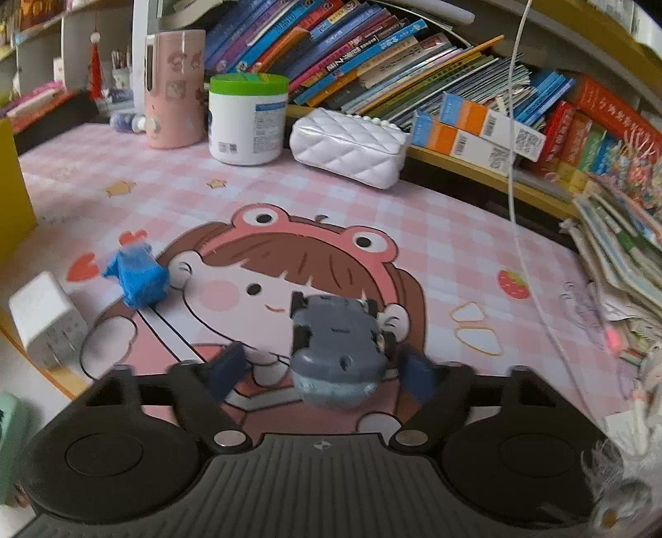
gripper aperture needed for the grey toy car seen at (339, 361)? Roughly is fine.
4 centimetres
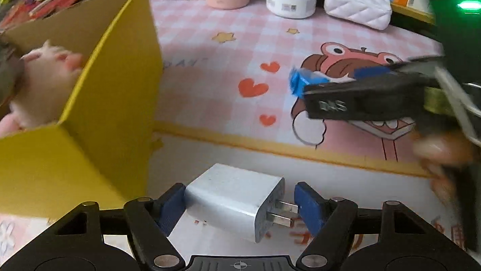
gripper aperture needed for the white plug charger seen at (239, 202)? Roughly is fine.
5 centimetres
